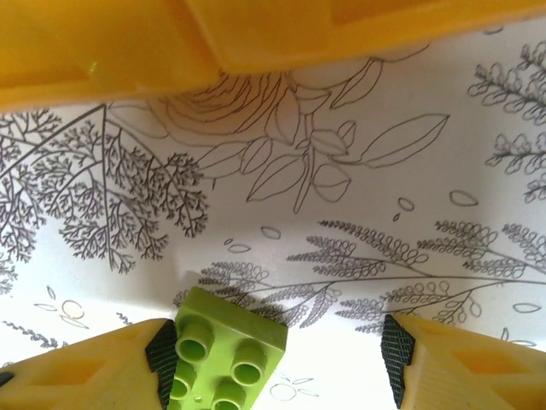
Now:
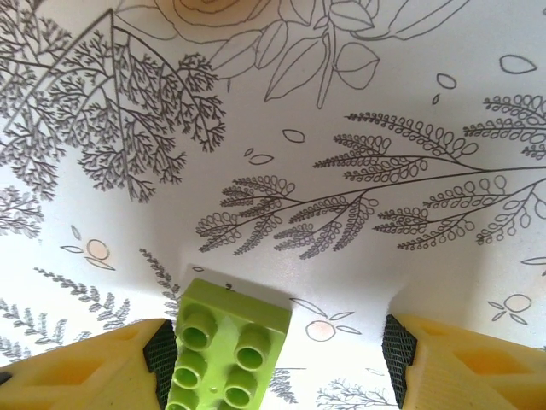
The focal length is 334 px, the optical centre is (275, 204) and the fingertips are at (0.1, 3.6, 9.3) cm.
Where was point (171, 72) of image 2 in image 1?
[159, 165]
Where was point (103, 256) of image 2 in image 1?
[78, 316]
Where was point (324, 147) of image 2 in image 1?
[297, 245]
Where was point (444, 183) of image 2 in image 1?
[398, 282]
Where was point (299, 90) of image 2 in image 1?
[278, 196]
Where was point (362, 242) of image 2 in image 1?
[325, 323]
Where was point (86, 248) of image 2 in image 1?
[61, 308]
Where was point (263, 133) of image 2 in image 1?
[242, 227]
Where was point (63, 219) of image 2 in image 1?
[38, 280]
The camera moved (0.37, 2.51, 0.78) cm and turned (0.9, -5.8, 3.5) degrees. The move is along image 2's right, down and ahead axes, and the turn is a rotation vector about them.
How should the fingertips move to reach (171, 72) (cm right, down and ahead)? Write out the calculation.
Same point in image 1: (159, 165)
Lens distortion: small
Without the rotation = (159, 165) rotated by (-0.9, 5.8, -3.5) degrees = (194, 177)
Disparity in y = 177 - 72 = 105 px
Pixels from centre = 177 - 204 = -27 px
Depth = (focal length * move down - pixels from centre * move ahead) / disparity = (334 * 2.51 - (-27) * 0.78) / 105 = (838.34 - (-21.06)) / 105 = 859.4 / 105 = 8.2 cm
Right of the camera = (x - centre x) * depth / focal length = (171 - 275) * 8.2 / 334 = -2.6 cm
Down from the camera = (y - centre y) * depth / focal length = (72 - 204) * 8.2 / 334 = -3.2 cm
Offset = (right, down, depth) - fingertips = (-2.6, -3.2, 8.2) - (0.1, 3.6, 9.3) = (-2.7, -6.8, -1.1) cm
If I closed now, would that point be between the fingertips? no
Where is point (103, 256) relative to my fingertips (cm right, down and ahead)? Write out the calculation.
Same point in image 1: (78, 316)
Lens distortion: small
Without the rotation = (78, 316) rotated by (-0.9, 5.8, -3.5) degrees = (127, 326)
Disparity in y = 326 - 256 = 70 px
Pixels from centre = 326 - 204 = 122 px
Depth = (focal length * move down - pixels from centre * move ahead) / disparity = (334 * 2.51 - 122 * 0.78) / 70 = (838.34 - 95.16) / 70 = 743.18 / 70 = 10.6 cm
Right of the camera = (x - centre x) * depth / focal length = (103 - 275) * 10.6 / 334 = -5.5 cm
Down from the camera = (y - centre y) * depth / focal length = (256 - 204) * 10.6 / 334 = 1.7 cm
Offset = (right, down, depth) - fingertips = (-5.5, 1.7, 10.6) - (0.1, 3.6, 9.3) = (-5.6, -1.9, 1.3) cm
If I closed now, would that point be between the fingertips? no
